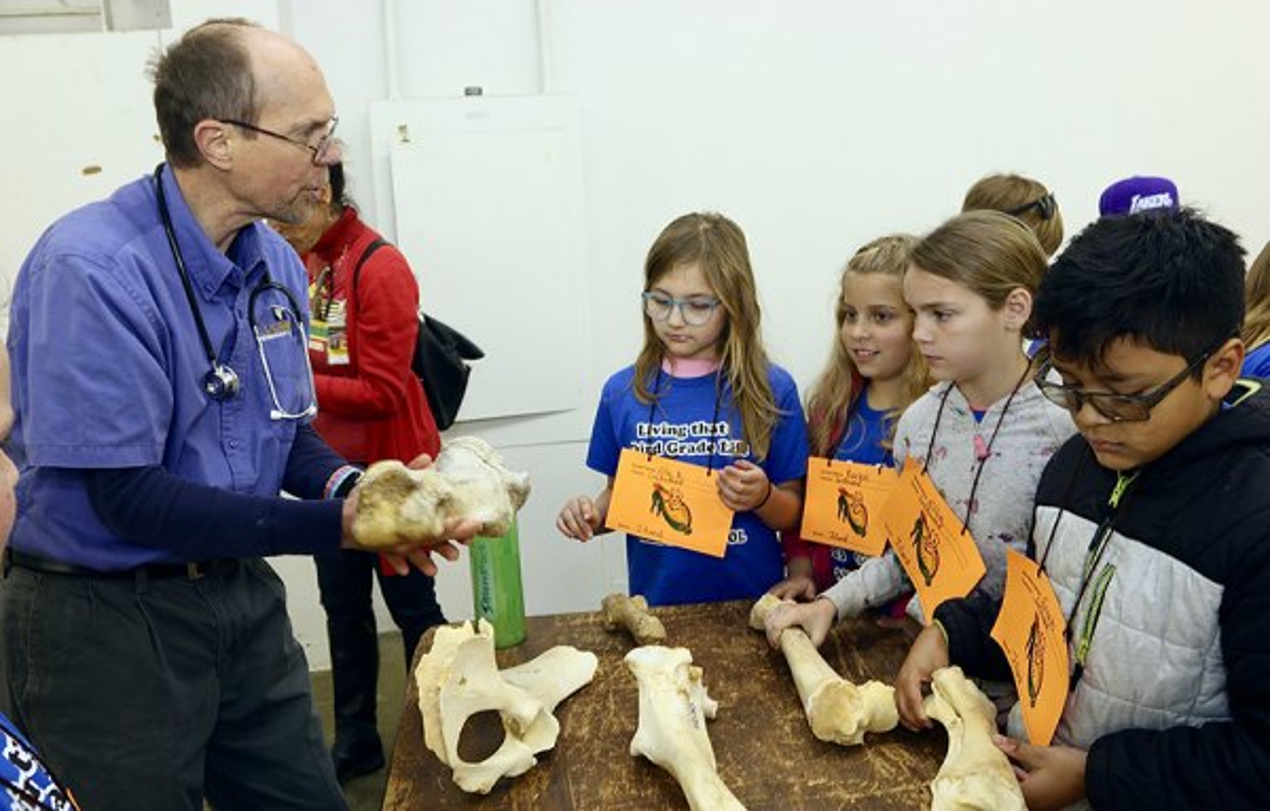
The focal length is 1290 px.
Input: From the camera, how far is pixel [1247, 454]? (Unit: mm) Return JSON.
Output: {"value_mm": 1152}
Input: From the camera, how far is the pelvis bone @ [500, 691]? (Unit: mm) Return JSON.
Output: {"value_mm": 1339}
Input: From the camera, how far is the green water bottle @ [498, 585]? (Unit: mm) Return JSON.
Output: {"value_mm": 1566}
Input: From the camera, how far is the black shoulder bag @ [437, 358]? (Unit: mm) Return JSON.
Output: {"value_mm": 2295}
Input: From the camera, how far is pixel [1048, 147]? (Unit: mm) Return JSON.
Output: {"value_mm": 2851}
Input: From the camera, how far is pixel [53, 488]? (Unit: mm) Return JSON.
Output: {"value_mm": 1376}
